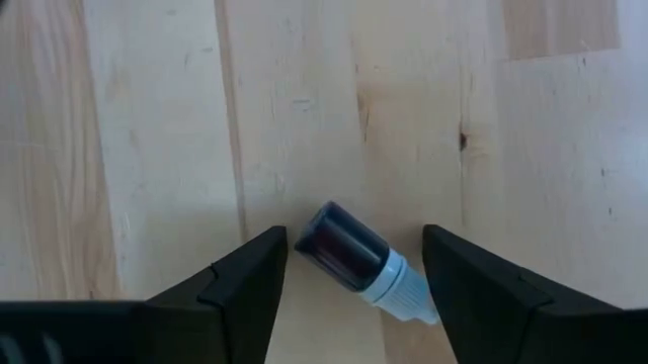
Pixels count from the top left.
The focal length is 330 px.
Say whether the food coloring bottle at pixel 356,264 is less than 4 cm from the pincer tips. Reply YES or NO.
YES

